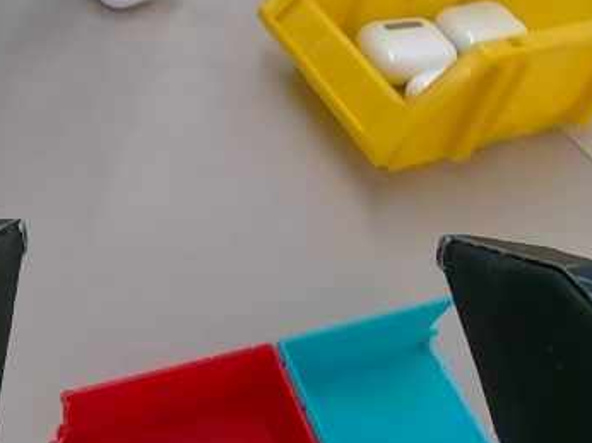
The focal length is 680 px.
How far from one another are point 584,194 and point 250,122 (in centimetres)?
16.5

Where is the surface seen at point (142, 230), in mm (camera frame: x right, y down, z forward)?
(-63, 3, 276)

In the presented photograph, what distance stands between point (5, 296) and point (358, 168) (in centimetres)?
25.2

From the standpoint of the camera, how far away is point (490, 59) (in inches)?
11.08

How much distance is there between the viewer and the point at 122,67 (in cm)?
34.0

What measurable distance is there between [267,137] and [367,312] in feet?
0.332

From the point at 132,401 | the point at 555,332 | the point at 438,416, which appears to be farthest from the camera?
the point at 438,416

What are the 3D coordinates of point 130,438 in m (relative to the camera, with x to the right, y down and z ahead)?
(-0.052, 0.069, 0.213)

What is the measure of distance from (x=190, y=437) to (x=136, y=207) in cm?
10.5

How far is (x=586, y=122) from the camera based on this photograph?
0.369 m

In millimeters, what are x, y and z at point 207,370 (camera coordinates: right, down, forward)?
(-27, 45, 206)

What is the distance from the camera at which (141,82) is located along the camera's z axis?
33.5 cm

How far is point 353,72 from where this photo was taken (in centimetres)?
31.1

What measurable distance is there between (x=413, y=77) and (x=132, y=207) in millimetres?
161

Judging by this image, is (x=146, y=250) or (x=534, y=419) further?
(x=146, y=250)

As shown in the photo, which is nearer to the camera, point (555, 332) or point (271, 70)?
point (555, 332)

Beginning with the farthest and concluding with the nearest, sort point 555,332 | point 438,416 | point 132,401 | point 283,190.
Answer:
point 283,190, point 438,416, point 132,401, point 555,332

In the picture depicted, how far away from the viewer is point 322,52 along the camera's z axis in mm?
321

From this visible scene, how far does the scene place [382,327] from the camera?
0.785ft

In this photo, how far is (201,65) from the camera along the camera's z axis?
35.3 centimetres

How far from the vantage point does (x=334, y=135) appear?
33.9cm

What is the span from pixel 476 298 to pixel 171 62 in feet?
0.933

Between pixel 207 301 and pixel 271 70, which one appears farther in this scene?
pixel 271 70
